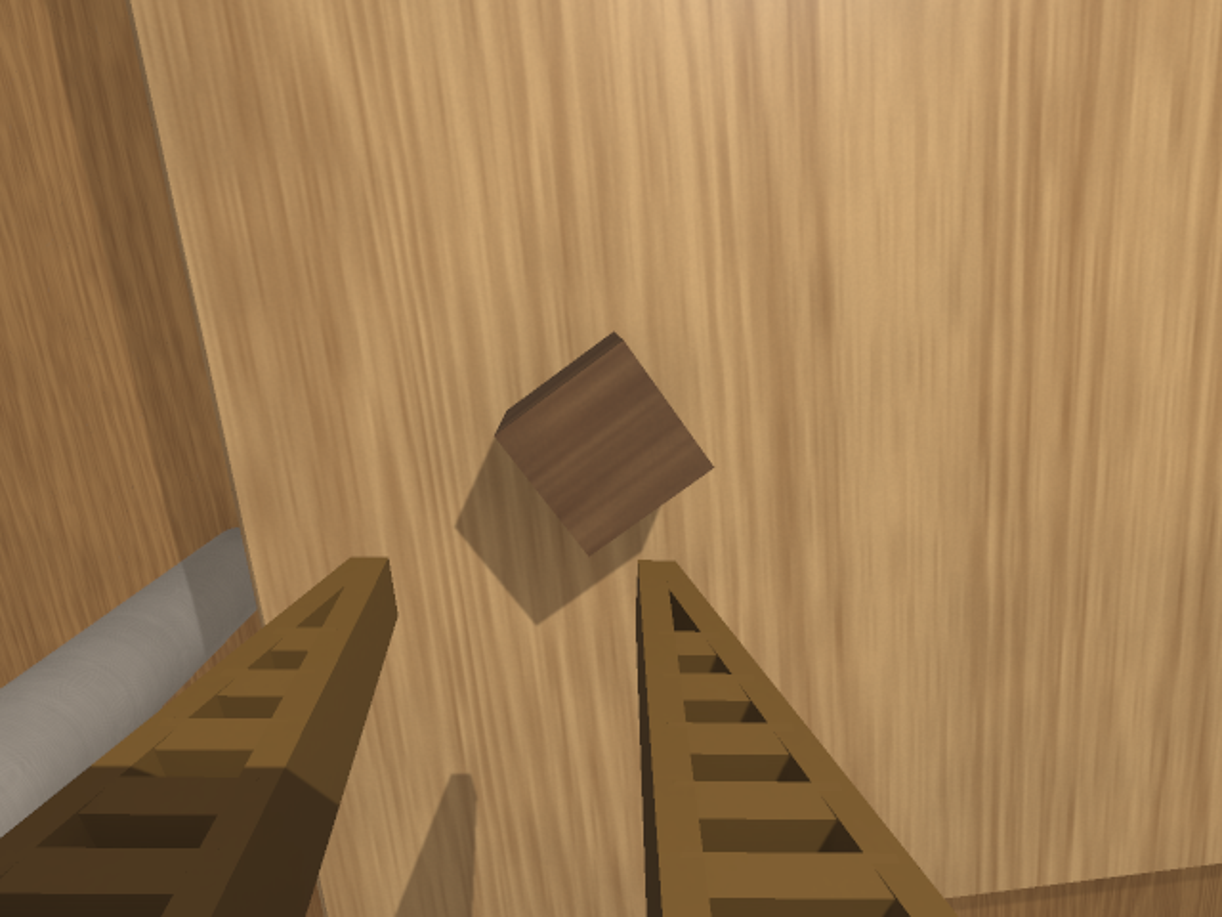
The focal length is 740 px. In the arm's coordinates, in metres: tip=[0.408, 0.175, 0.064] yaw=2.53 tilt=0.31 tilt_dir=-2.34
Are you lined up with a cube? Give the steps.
Cube: at (602, 444)
Spot straight below the gripper: (535, 473)
Offset right in the picture ≈ 0.013 m
Offset up in the picture ≈ 0.006 m
Picture right, in the arm's axes = (cos(yaw), sin(yaw)) = (cos(2.53), sin(2.53)) = (-0.819, 0.574)
Picture up, in the arm's axes = (-sin(yaw), cos(yaw)) = (-0.574, -0.819)
Move = offset right × picture right + offset up × picture up = 0.013 × (-0.819, 0.574) + 0.006 × (-0.574, -0.819) = (-0.014, 0.003) m
New position = tip + move = (0.408, 0.175) + (-0.014, 0.003) = (0.394, 0.178) m
Length of the move = √((-0.014)² + 0.003²) = 0.014 m
Lined up (within 0.02 m)? 0.014 < 0.02, so yes
